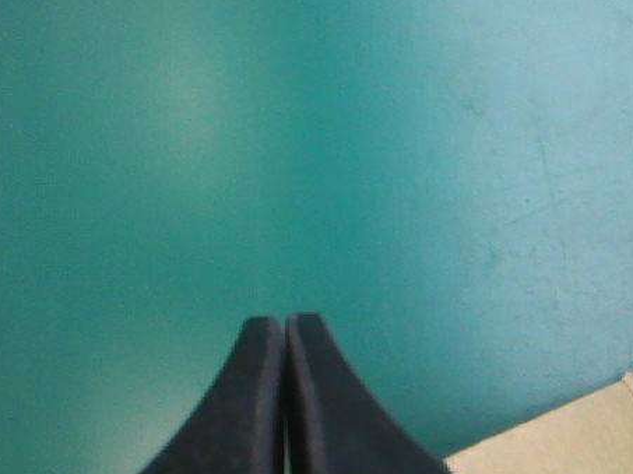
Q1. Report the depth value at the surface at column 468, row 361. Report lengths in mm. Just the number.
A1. 339

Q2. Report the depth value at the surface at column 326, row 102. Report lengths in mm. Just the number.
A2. 387

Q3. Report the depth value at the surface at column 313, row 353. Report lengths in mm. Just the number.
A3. 102

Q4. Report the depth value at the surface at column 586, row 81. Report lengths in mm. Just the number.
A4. 356

